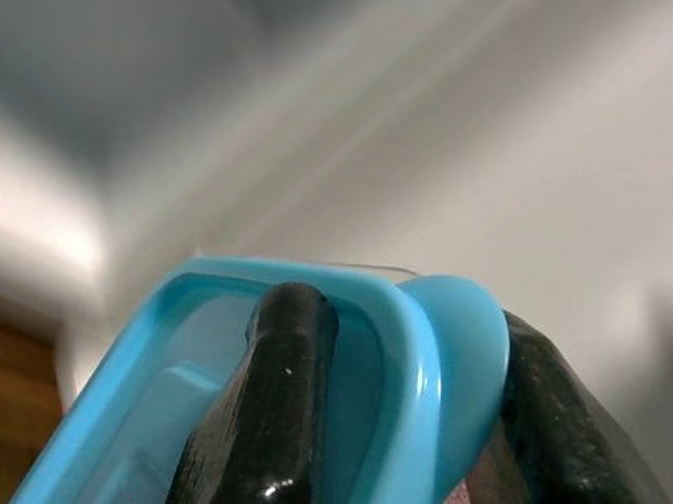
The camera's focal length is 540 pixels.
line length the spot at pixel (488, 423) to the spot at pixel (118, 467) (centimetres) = 10
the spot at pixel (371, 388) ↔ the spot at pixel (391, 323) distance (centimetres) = 1
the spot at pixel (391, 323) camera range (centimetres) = 9
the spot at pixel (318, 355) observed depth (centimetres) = 7
